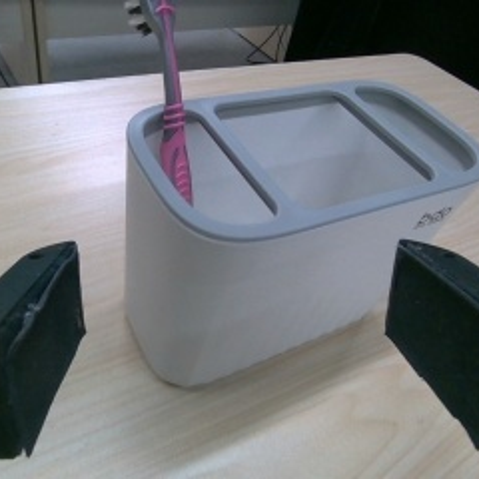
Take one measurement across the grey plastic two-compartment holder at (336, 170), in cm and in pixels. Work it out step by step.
True size: about 12.6 cm
Opposite edges: (290, 90), (319, 336)
Apparent size = sqrt((319 - 290)^2 + (336 - 90)^2) = 248 px
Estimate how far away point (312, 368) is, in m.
0.230
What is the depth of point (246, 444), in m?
0.198
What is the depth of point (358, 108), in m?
0.201
